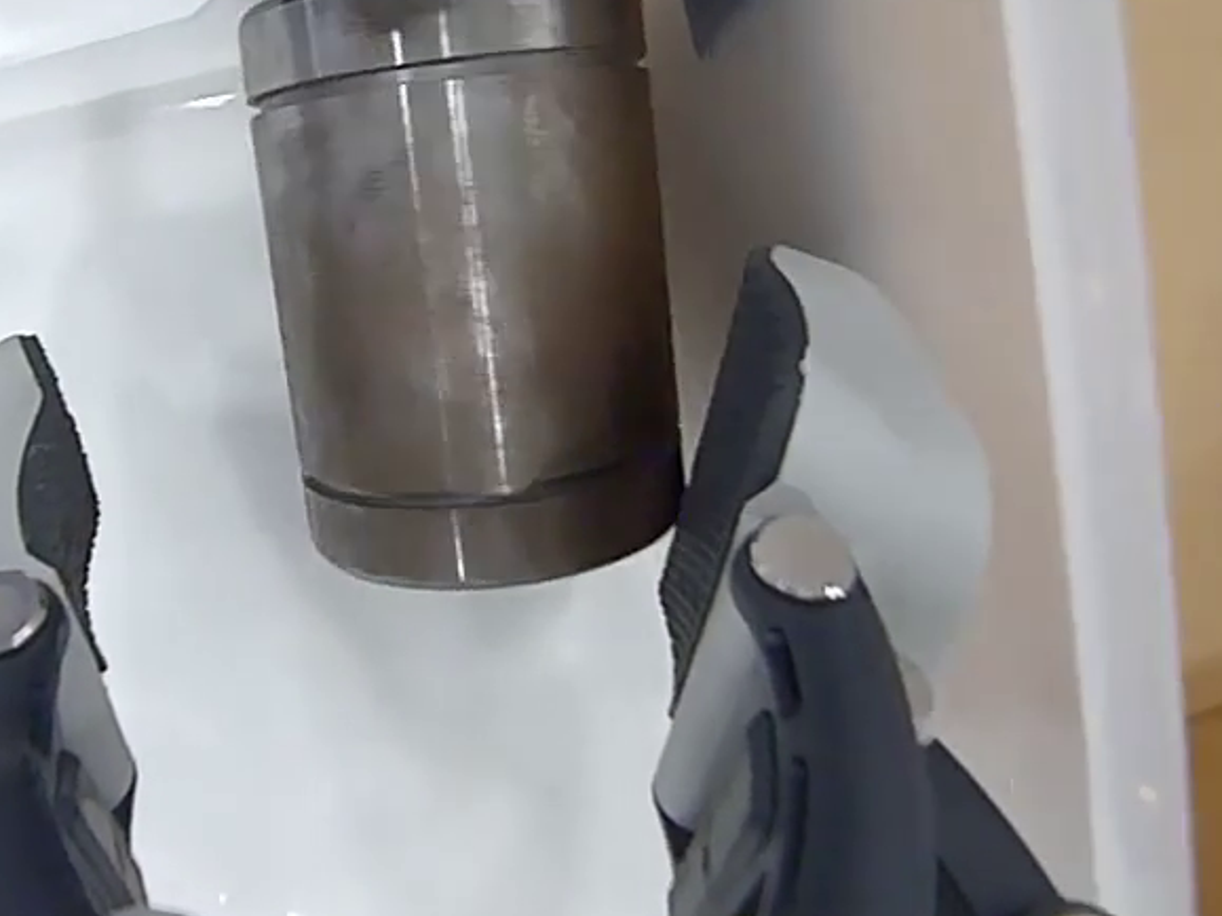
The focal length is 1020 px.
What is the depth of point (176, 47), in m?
0.153
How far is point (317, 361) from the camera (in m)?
0.120
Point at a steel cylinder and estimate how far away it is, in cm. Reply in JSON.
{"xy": [454, 129], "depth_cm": 10.9}
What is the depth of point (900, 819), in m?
0.069
